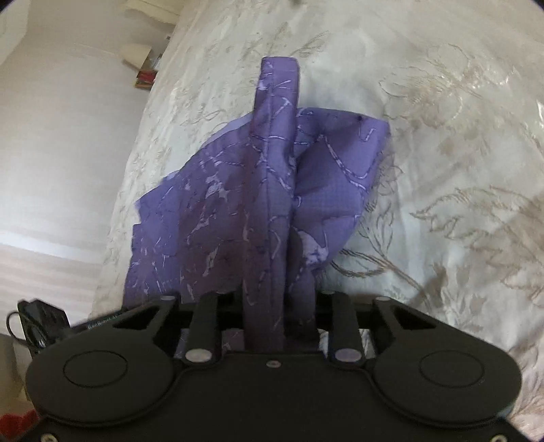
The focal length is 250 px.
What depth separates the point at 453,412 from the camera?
3.2cm

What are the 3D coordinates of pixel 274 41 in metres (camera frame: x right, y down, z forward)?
(-0.005, -0.214, 0.229)

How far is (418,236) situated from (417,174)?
0.030 m

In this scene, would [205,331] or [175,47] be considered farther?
[175,47]

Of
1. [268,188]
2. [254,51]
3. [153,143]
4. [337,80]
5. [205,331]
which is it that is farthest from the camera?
[153,143]

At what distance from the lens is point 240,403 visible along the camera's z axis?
0.043 metres

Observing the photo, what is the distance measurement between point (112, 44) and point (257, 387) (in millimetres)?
2186

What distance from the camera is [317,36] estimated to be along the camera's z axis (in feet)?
0.573

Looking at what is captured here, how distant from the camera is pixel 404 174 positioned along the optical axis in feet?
0.371

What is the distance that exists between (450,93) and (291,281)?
122mm

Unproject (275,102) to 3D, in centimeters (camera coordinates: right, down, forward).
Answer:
(-0.1, -5.8, 10.5)

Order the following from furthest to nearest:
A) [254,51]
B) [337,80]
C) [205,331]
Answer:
1. [254,51]
2. [337,80]
3. [205,331]

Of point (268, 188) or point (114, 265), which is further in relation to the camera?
point (114, 265)

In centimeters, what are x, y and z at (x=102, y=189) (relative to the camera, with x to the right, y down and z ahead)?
(-116.9, -27.6, 137.2)

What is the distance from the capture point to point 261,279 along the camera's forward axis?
3.77 inches

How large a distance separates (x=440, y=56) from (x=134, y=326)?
0.194 metres

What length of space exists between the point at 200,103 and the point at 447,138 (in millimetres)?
404

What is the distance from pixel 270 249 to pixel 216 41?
52.6cm

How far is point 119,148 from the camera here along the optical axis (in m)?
1.447

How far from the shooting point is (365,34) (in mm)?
135

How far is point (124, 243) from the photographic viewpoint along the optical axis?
0.666 metres

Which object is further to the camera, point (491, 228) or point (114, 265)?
point (114, 265)

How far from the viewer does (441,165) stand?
9.8 cm
